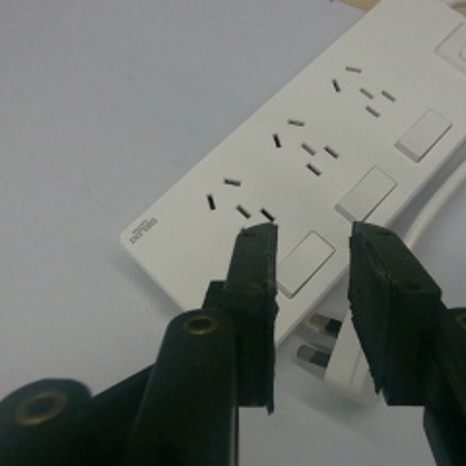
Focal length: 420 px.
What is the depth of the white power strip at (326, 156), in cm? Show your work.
Real span ≈ 8.5 cm
Edges: (269, 99), (392, 221)
Span in pixels = √((392 - 269)² + (221 - 99)²) = 173 px
Distance from the camera = focal length · real span / span in pixels = 420 · 8.5 / 173 = 20.6 cm
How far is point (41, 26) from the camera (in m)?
0.26
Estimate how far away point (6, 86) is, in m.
0.25
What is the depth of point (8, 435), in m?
0.05
